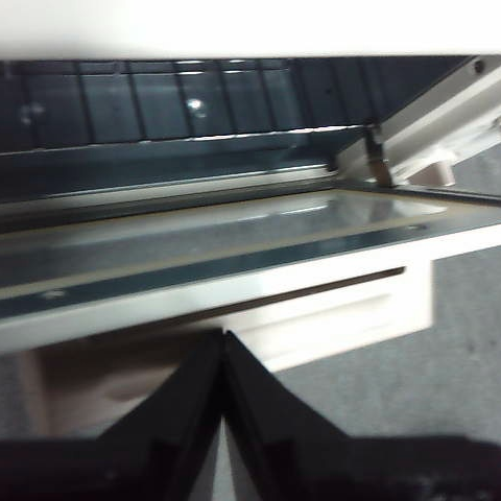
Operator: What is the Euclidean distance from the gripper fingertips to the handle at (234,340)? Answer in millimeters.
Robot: About 7 mm
